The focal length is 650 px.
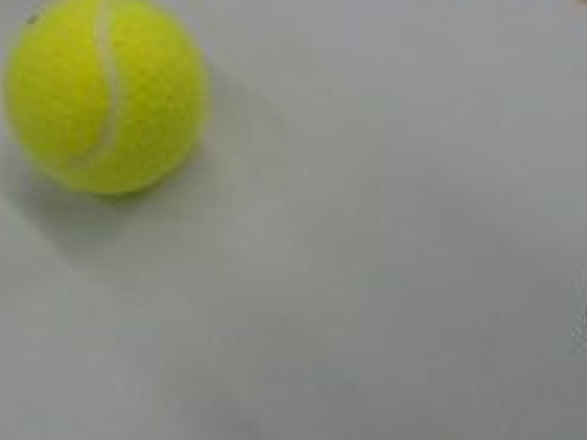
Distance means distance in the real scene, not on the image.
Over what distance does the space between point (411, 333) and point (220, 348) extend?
0.198ft

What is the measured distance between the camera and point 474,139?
26.3cm

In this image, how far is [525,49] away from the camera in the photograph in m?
0.296

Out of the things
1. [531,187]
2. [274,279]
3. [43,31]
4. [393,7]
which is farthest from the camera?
[393,7]

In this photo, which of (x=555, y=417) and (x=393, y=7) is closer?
(x=555, y=417)

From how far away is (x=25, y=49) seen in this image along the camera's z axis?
0.635ft

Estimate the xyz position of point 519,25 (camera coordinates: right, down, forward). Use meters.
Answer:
(0.101, -0.088, 0.306)

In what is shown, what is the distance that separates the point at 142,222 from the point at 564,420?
14.7cm

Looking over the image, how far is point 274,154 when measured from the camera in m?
0.250

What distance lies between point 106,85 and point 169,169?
40mm

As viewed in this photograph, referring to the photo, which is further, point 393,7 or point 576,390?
point 393,7

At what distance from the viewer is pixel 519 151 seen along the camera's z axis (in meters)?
0.261

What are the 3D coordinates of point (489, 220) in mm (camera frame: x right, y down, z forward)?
(69, 0, 239)

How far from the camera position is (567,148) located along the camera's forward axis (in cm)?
26.3

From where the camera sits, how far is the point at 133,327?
203 millimetres

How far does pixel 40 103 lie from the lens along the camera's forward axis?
0.189 meters

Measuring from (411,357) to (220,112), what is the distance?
12.2 cm

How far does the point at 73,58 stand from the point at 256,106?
3.64 inches

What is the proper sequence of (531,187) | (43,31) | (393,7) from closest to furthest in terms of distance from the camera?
(43,31)
(531,187)
(393,7)

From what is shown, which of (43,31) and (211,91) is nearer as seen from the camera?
(43,31)

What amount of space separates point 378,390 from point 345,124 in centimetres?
11.0

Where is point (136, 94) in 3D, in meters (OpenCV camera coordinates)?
(-0.048, -0.038, 0.192)

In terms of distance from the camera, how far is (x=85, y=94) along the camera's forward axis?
0.187m
